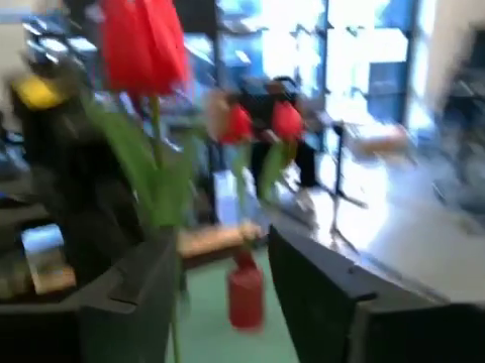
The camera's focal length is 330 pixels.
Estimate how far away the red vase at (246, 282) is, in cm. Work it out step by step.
Actual span ≈ 12.2 cm
Endpoints: (246, 252), (246, 330)
Apparent span = 330 − 252 = 78 px
Depth = focal length × actual span / apparent span = 330 × 12.2 / 78 = 51.6 cm
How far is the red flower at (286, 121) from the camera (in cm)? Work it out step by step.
Actual span ≈ 3.9 cm
Endpoints: (273, 123), (302, 119)
Apparent span = √((302 − 273)² + (123 − 119)²) = 29 px
Depth = focal length × actual span / apparent span = 330 × 3.9 / 29 = 44.4 cm
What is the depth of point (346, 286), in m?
0.07
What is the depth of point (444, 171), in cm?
365.9
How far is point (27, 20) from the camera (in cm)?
284.0
